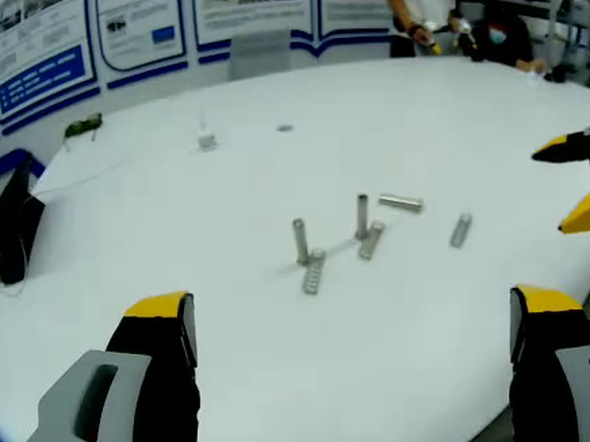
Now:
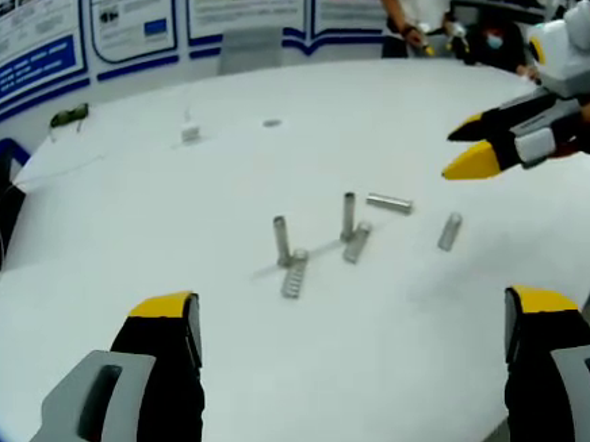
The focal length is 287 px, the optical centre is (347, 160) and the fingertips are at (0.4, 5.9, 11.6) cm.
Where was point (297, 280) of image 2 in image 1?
[316, 277]
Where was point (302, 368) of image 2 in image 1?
[320, 359]
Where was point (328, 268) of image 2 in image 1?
[344, 265]
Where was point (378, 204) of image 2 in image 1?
[390, 204]
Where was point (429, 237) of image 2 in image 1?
[441, 234]
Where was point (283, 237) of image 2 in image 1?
[302, 237]
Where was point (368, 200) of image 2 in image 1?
[381, 200]
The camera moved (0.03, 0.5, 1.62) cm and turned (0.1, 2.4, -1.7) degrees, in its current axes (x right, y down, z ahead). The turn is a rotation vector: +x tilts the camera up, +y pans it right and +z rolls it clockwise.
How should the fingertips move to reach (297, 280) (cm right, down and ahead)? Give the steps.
Match in image 1: (316, 277)
Lens distortion: small
With the camera's turn undone = (316, 277) rotated by (-0.1, -2.4, 1.7) degrees = (300, 277)
Parallax in x = 300 - 297 = 3 px, too small to triangulate
Depth by eye: about 25.5 cm
Right of the camera: about -4.8 cm
Down from the camera: about 11.6 cm
From the fingertips = (right, down, depth) - fingertips = (-4.8, 11.6, 25.5) - (0.4, 5.9, 11.6) = (-5.2, 5.7, 13.9) cm
Between the fingers? no
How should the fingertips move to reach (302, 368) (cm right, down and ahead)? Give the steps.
Match in image 1: (320, 359)
Lens distortion: too large to triangulate
Depth by eye: about 17.7 cm
Right of the camera: about -3.4 cm
Down from the camera: about 16.1 cm
From the fingertips = (right, down, depth) - fingertips = (-3.4, 16.1, 17.7) - (0.4, 5.9, 11.6) = (-3.8, 10.2, 6.1) cm
Between the fingers? no
